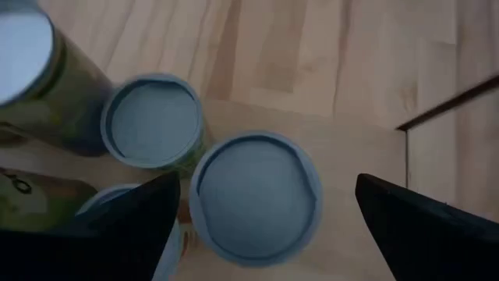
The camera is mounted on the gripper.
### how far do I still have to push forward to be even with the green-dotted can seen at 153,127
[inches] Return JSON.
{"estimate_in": 2.4}

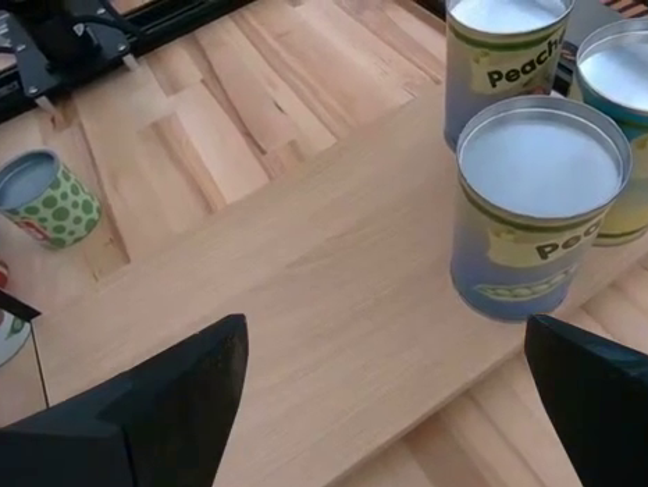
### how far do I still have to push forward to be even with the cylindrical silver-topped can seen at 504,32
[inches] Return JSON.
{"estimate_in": 6.3}

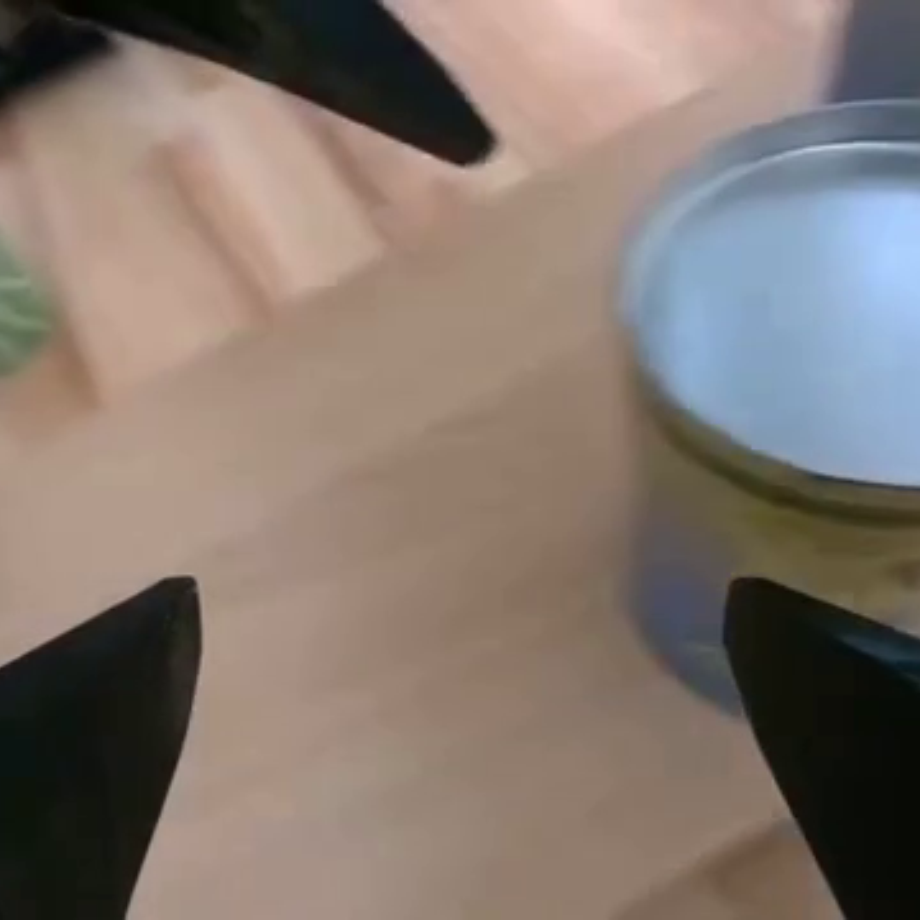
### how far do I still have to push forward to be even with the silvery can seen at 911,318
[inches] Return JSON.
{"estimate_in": 0.5}

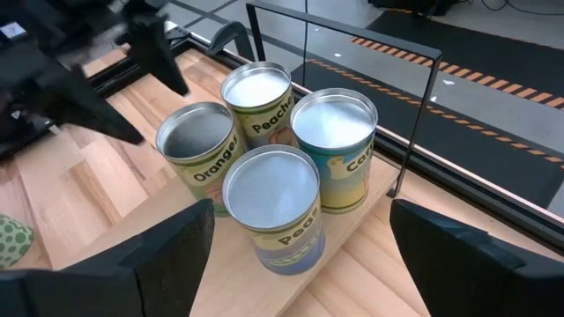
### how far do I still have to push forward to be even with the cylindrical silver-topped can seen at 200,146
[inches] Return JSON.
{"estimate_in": 5.0}

